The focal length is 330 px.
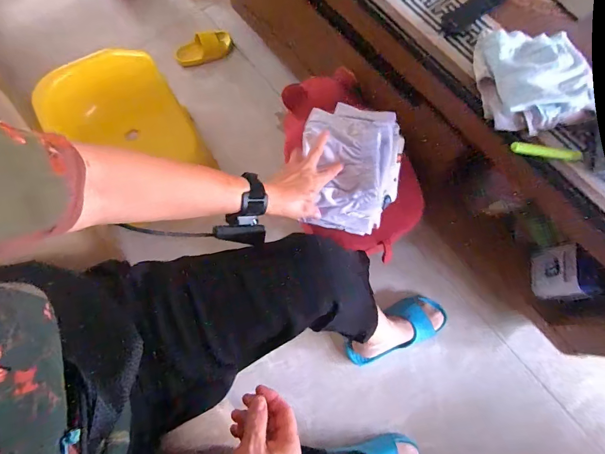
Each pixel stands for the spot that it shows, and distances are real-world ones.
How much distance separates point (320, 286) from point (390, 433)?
1.658 ft

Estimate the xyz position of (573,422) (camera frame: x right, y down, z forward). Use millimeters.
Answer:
(624, 449, 769)

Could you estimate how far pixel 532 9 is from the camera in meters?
0.58

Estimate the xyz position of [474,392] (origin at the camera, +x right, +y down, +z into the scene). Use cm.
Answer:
(41.6, 39.8, 80.7)

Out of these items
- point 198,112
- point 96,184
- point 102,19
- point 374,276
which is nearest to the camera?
point 96,184

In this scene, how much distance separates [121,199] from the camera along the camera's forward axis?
348 mm

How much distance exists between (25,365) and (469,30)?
683 millimetres

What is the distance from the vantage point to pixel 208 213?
0.42 m

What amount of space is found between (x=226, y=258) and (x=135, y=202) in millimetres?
135

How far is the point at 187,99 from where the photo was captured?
1.00 m

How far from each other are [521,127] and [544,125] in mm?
28

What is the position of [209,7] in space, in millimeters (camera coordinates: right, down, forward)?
(-291, -684, 1042)

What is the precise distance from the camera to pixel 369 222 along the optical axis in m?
0.58

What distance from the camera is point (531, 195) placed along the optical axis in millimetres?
660

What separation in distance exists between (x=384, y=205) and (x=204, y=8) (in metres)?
0.91

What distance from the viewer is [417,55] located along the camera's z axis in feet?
1.84

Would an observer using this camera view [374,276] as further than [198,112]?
No

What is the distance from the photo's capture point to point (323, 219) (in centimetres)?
57.5

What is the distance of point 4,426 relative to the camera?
0.19m

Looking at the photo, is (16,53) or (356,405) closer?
(356,405)

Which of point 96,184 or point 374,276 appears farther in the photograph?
point 374,276

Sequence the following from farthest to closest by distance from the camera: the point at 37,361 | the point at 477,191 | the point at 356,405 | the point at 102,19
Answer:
1. the point at 102,19
2. the point at 356,405
3. the point at 477,191
4. the point at 37,361

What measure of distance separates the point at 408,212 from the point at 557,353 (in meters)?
0.53
